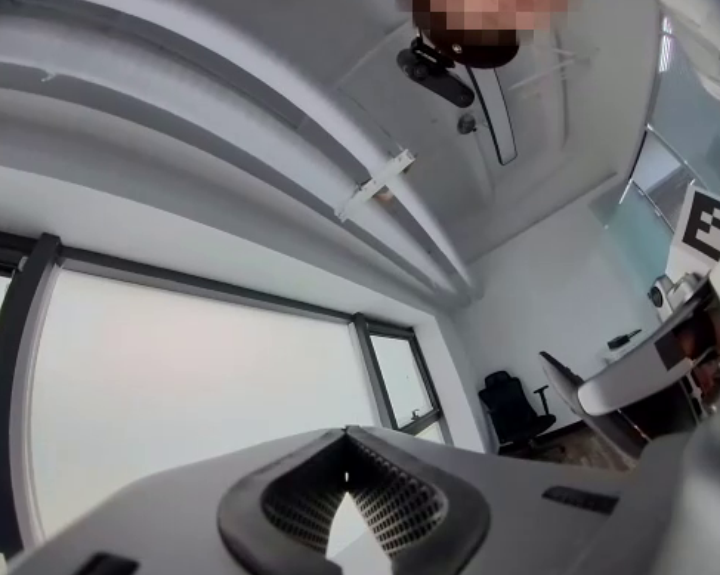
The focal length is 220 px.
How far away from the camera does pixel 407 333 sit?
2110mm

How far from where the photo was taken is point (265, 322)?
3.429 feet

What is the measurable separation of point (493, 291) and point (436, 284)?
1.186 m

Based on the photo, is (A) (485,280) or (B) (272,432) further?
(A) (485,280)

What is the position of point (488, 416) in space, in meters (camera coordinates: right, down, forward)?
(1.554, 1.459, 2.177)

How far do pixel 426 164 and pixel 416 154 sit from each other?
0.213 meters

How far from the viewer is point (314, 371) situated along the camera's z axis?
111.4 cm

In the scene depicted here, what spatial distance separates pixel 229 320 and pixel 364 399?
935mm

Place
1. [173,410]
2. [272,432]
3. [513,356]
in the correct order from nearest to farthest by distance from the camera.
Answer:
[173,410], [272,432], [513,356]

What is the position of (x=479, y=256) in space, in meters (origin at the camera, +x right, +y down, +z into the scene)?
(1.669, -0.465, 2.976)

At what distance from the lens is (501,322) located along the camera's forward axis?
2.577 m

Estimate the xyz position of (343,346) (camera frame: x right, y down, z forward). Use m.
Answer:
(-0.105, 0.390, 1.428)

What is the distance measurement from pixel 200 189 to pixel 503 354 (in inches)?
125.16

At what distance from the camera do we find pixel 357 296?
137.0cm

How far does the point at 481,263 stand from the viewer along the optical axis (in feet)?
9.641

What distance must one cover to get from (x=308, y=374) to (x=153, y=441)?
75.5 centimetres

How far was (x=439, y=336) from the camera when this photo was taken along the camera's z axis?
2.082 m

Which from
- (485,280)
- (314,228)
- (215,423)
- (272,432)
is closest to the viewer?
(215,423)

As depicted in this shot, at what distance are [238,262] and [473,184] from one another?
3.089 metres

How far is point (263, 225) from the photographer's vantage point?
2.900 feet

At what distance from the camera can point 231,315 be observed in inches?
36.05

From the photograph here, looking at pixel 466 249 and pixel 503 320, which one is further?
pixel 466 249
